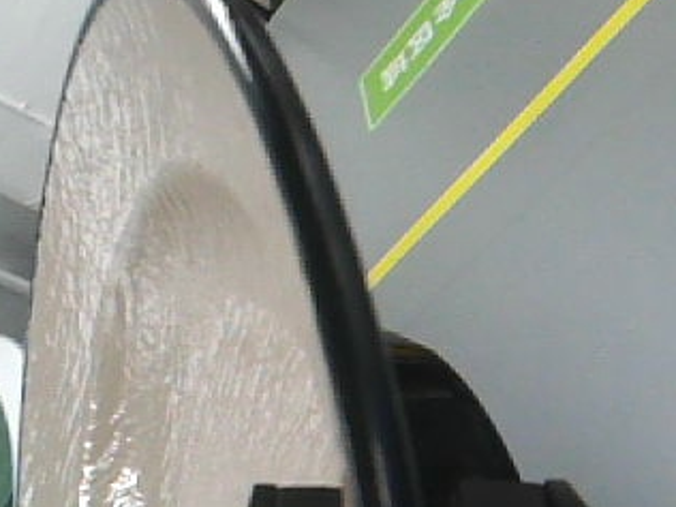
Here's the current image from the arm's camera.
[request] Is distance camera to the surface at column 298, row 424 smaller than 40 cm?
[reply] yes
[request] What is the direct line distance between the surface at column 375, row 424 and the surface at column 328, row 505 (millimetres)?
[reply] Going straight from the surface at column 375, row 424 to the surface at column 328, row 505 covers 16 mm.
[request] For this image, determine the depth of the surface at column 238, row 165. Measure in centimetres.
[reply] The surface at column 238, row 165 appears at a camera distance of 17.3 cm.
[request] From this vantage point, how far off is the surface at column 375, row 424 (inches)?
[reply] The surface at column 375, row 424 lies at roughly 3.6 in from the camera.
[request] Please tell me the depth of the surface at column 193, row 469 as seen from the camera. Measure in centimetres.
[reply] The distance between the lens and the surface at column 193, row 469 is 21.1 cm.
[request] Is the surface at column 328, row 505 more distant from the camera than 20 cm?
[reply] no
